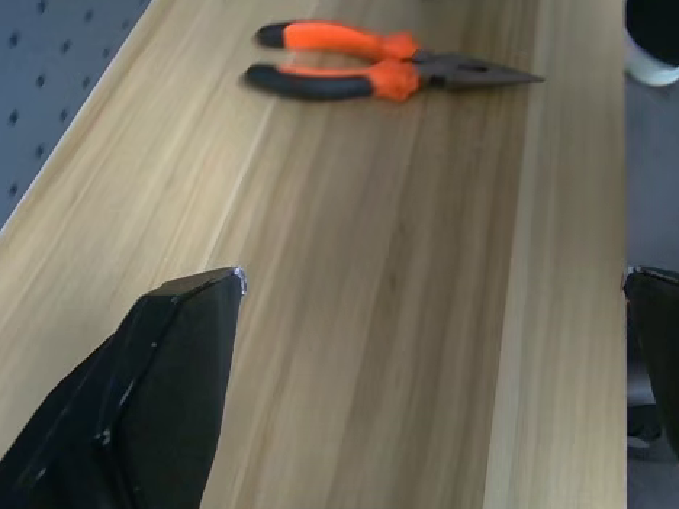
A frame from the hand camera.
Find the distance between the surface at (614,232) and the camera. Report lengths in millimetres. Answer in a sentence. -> The surface at (614,232) appears at a camera distance of 267 millimetres.
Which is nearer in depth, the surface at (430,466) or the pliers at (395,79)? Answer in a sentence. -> Weighing the surface at (430,466) against the pliers at (395,79) for camera distance, the nearer is the surface at (430,466).
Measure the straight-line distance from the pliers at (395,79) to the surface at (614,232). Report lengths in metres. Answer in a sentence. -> Measured in 3D, the distance from the pliers at (395,79) to the surface at (614,232) is 0.136 metres.
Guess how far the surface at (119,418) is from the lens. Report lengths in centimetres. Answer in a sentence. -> The estimated depth of the surface at (119,418) from the camera is 6.5 centimetres.
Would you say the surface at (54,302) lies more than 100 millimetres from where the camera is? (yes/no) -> yes
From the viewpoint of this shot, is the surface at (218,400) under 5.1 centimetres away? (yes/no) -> no
